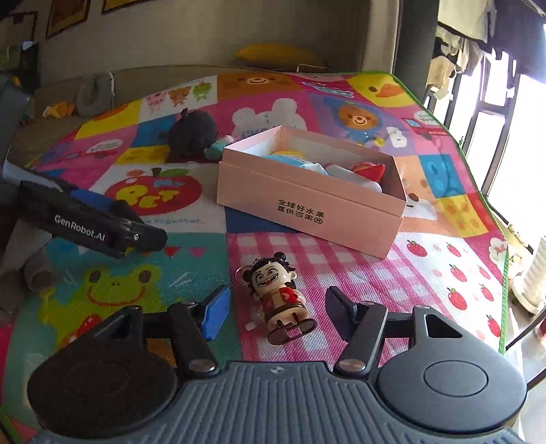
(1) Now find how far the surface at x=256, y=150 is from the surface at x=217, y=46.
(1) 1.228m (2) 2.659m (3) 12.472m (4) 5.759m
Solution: 1
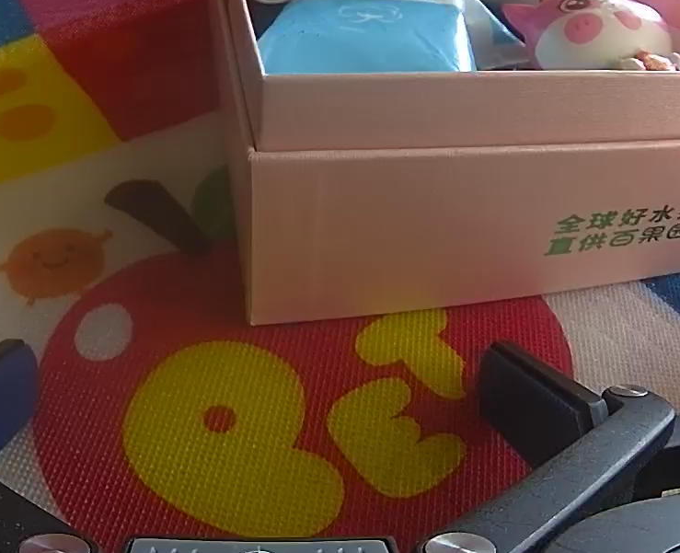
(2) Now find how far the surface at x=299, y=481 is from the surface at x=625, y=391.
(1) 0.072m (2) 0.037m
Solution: 1
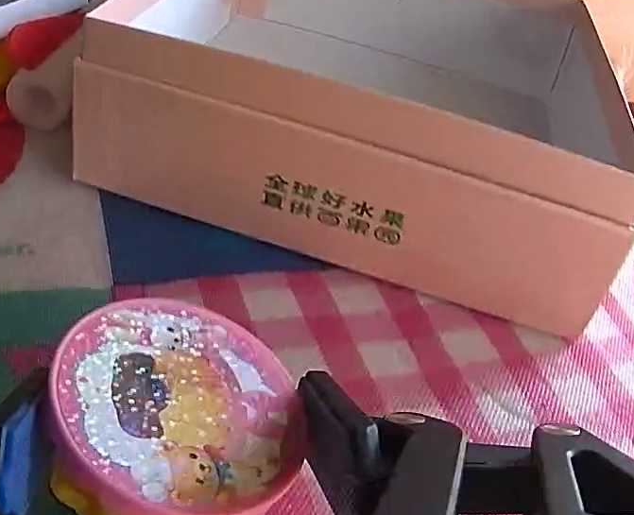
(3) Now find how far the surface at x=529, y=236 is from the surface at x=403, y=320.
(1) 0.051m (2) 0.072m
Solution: 1
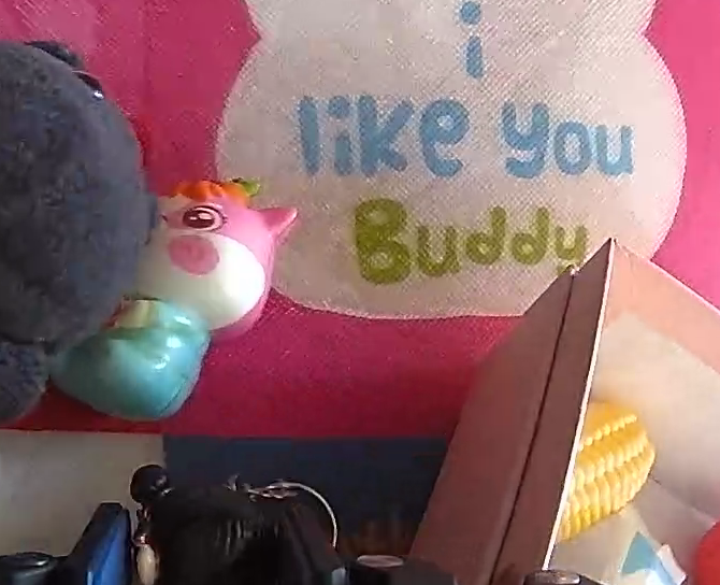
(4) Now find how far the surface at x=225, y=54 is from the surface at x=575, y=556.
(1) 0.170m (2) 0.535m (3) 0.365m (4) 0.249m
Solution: 1
